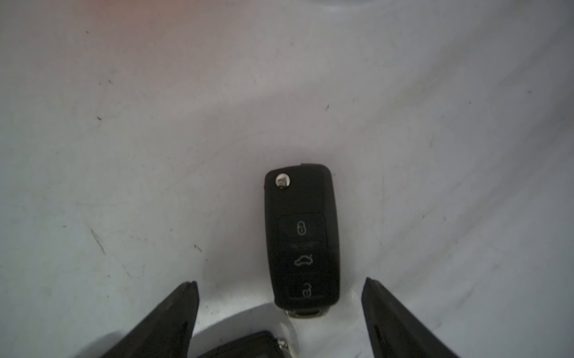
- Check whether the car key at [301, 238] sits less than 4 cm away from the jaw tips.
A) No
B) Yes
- B)
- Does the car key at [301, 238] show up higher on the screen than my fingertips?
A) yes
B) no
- A)
